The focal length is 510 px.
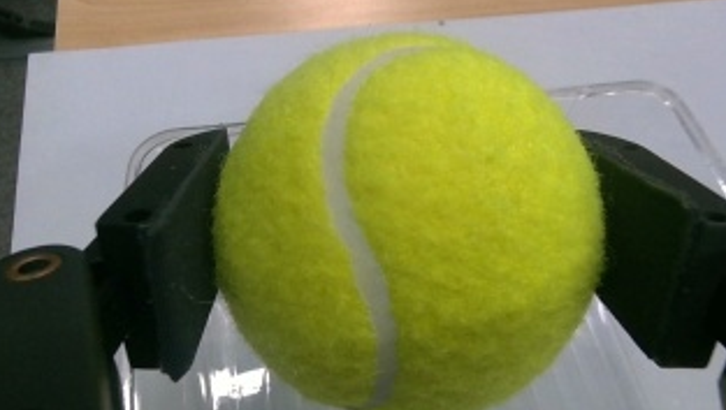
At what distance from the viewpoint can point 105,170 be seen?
0.694 feet

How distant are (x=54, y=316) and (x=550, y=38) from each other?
27.4 centimetres

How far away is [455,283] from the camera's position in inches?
2.83

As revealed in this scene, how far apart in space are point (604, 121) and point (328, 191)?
213mm

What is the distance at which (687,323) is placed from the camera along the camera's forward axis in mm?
80

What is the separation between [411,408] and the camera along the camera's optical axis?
82 mm

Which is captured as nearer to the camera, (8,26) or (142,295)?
(142,295)

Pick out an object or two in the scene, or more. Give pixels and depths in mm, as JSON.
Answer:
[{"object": "yellow tennis ball", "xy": [402, 223], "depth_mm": 72}]

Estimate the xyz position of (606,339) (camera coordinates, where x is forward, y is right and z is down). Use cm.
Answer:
(18.9, 9.2, 5.1)

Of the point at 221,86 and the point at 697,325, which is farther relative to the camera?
the point at 221,86

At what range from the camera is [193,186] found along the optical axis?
3.47 inches

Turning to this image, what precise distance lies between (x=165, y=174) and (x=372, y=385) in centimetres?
5.1

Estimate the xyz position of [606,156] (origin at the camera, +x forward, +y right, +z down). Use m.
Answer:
(0.097, 0.047, -0.009)

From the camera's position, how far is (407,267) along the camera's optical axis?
0.237 feet

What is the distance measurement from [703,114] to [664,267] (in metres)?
0.221

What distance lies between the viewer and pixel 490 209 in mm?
73

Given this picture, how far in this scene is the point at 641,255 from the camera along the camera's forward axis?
0.087m

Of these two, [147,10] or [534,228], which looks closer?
[534,228]
